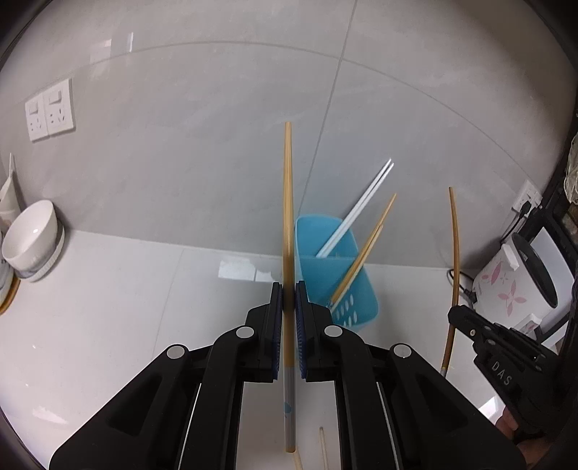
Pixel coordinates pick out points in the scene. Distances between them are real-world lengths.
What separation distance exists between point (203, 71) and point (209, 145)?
0.098 metres

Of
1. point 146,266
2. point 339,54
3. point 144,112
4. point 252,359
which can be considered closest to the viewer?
point 252,359

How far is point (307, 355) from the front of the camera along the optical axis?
67 millimetres

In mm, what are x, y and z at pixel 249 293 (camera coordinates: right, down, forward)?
(-60, 89, 347)

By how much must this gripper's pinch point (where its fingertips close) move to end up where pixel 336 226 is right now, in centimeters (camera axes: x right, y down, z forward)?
(7.1, -5.2, 17.6)

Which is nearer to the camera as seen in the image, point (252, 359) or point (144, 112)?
point (252, 359)

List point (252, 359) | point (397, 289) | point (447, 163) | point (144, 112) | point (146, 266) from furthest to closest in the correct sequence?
point (397, 289), point (146, 266), point (447, 163), point (144, 112), point (252, 359)

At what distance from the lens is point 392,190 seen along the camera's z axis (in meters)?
0.310

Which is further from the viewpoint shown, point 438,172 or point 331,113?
point 438,172

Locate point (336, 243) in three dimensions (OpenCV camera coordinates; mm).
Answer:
(69, 6, 301)

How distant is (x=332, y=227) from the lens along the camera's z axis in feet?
1.013

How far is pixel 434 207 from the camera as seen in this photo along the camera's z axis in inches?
13.11

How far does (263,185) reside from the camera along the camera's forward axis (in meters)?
0.303

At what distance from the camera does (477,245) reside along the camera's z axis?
0.418m

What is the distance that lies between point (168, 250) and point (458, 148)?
0.529m

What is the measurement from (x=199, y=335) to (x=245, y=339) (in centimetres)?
26.0

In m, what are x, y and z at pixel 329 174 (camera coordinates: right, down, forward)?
(0.059, -0.088, 0.293)

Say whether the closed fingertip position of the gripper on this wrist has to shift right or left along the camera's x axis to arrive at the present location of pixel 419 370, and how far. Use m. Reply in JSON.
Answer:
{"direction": "right", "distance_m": 0.042}

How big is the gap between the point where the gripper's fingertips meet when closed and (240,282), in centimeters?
24.4

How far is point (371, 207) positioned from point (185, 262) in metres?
0.327

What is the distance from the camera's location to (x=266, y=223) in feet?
1.160

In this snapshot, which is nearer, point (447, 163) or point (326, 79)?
point (326, 79)

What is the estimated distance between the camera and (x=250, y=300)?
34.0 cm

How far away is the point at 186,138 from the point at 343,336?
0.280 meters

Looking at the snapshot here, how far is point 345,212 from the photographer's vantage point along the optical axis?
0.341 meters

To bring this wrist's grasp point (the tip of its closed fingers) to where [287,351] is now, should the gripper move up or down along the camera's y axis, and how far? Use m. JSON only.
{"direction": "down", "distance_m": 0.033}

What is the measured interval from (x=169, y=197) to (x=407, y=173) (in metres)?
0.365
